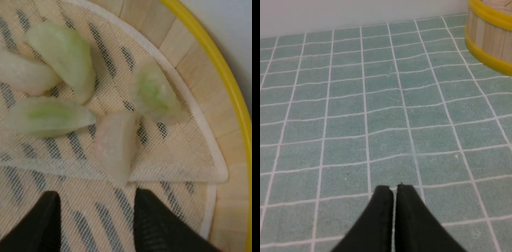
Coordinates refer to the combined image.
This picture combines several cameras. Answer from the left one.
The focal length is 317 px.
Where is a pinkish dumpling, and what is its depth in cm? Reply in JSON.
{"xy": [115, 144], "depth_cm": 20.0}
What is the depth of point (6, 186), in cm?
19.6
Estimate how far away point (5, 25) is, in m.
0.218
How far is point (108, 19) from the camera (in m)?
0.224
